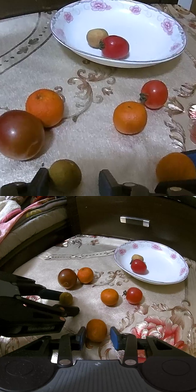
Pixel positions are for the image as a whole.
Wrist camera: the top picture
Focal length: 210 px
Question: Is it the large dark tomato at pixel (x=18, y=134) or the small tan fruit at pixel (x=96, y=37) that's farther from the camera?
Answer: The small tan fruit is the farther one.

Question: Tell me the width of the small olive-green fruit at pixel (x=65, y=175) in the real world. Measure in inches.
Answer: I'd put it at 0.9 inches.

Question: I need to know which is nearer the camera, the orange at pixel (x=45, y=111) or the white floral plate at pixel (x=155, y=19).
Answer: It's the orange.

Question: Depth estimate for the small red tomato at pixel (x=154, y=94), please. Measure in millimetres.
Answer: Approximately 195 millimetres.

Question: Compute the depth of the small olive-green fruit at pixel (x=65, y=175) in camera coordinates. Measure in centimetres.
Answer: 14.4 centimetres, roughly.

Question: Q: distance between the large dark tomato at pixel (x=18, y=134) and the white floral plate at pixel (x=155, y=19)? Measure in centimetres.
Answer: Straight line: 27.0 centimetres.

